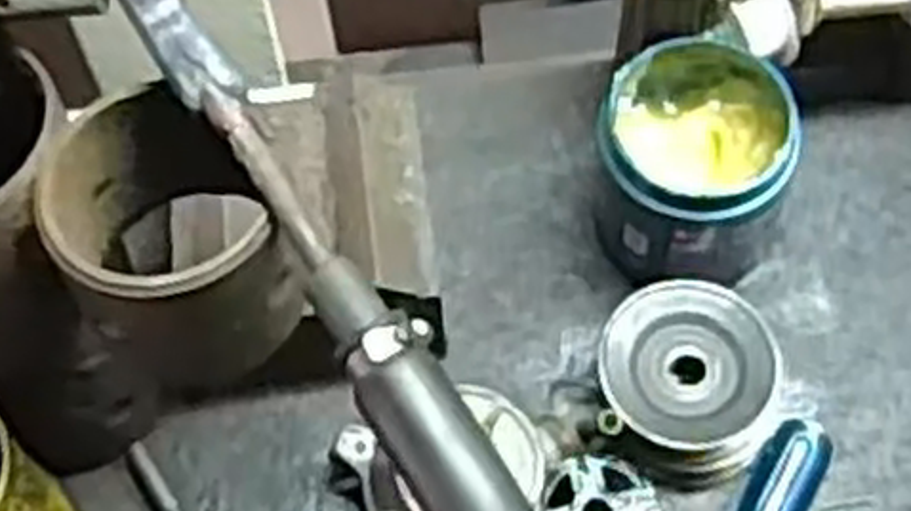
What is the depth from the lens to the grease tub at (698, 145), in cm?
72.2
